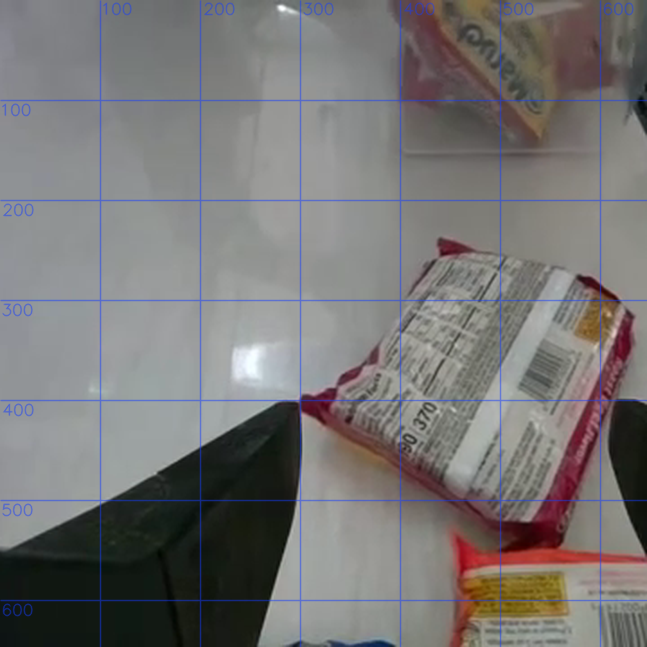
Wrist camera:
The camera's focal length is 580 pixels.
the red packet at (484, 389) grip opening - 9 cm.
